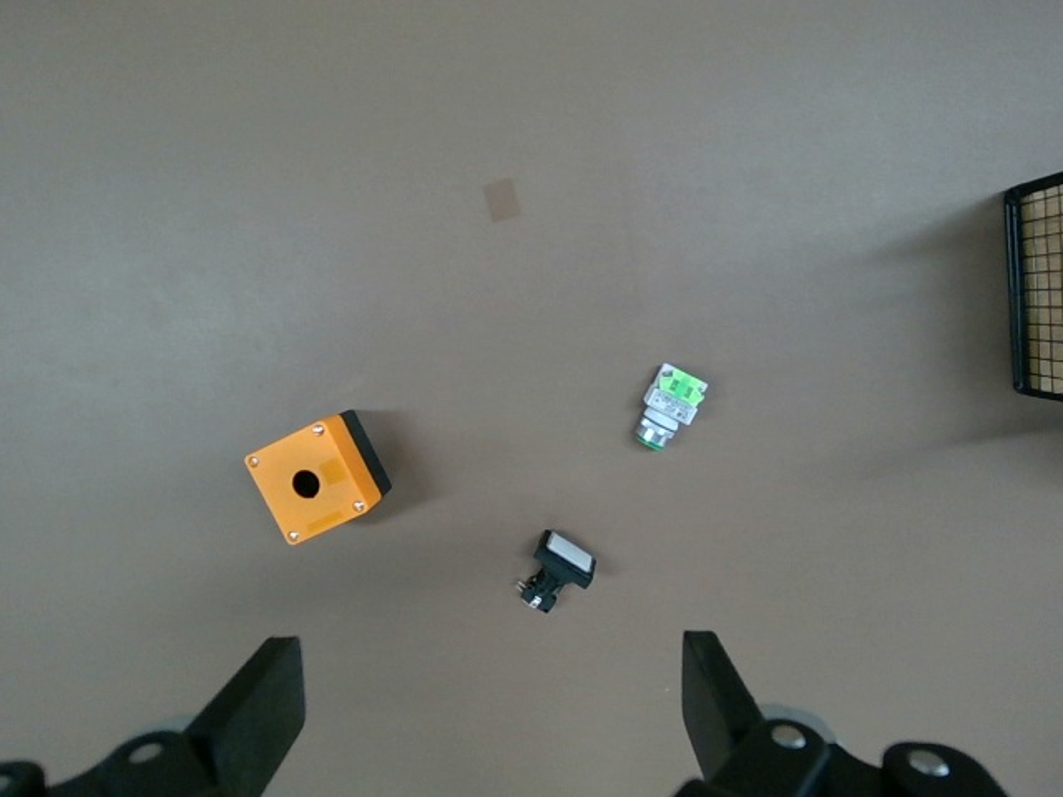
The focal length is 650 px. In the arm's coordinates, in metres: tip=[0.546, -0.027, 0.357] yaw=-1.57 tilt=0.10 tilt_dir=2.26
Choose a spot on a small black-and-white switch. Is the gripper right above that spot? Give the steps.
Small black-and-white switch: pixel (562, 567)
Where the gripper would land: (558, 413)
Offset right in the picture ≈ 0.003 m
Offset up in the picture ≈ -0.119 m
Picture right, in the arm's axes = (cos(yaw), sin(yaw)) = (cos(-1.57), sin(-1.57)) = (0.001, -1.000)
Picture up, in the arm's axes = (-sin(yaw), cos(yaw)) = (1.000, 0.001)
Move = offset right × picture right + offset up × picture up = 0.003 × (0.001, -1.000) + (-0.119) × (1.000, 0.001) = (-0.119, -0.003) m
New position = tip + move = (0.546, -0.027) + (-0.119, -0.003) = (0.427, -0.030) m
Distance to move = √((-0.119)² + (-0.003)²) = 0.119 m
Lined up (within 0.02 m)? 0.119 ≥ 0.02, so no
